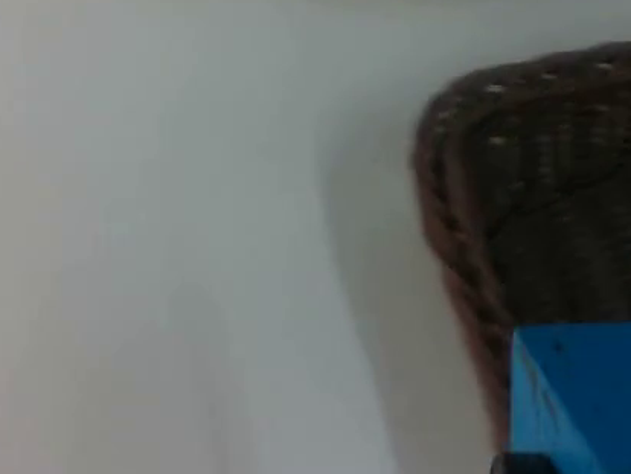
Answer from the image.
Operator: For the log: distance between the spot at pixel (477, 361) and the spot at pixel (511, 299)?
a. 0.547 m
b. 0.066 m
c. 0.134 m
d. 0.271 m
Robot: b
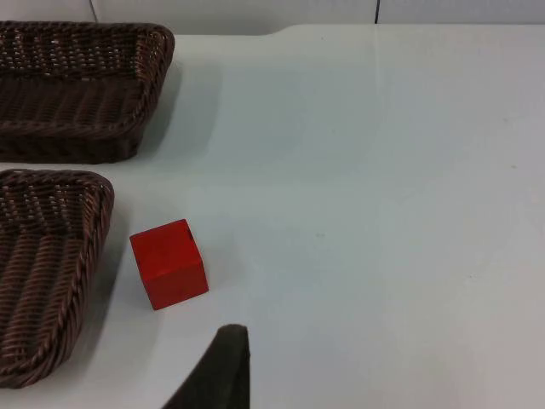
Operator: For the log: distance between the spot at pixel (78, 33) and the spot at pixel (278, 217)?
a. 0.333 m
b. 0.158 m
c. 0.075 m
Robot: a
